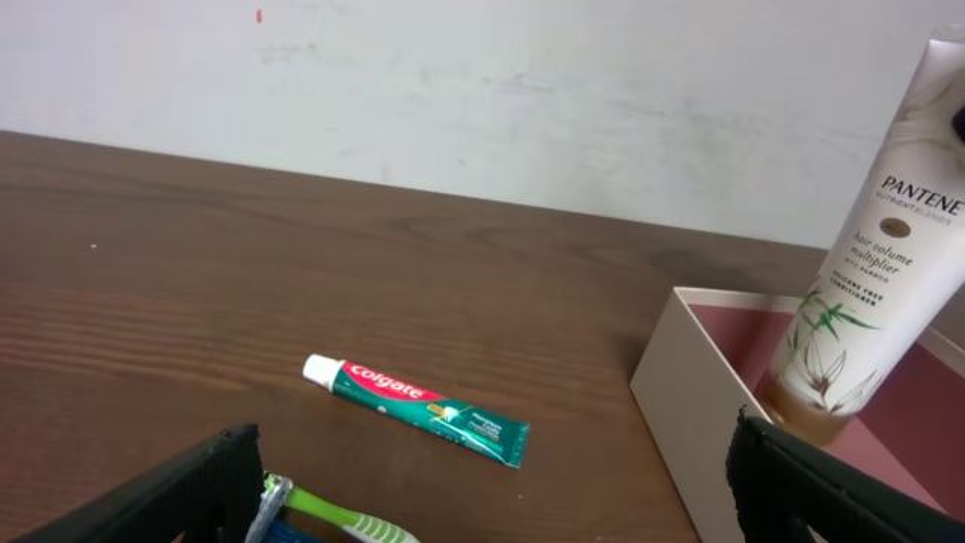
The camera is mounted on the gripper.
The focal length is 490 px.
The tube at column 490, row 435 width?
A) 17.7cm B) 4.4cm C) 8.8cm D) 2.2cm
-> D
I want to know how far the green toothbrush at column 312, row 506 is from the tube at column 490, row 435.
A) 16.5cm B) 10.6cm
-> B
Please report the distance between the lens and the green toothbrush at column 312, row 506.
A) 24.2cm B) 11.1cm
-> A
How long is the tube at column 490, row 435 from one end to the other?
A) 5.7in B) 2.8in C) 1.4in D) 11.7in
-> A
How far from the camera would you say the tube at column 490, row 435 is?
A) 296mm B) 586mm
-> A
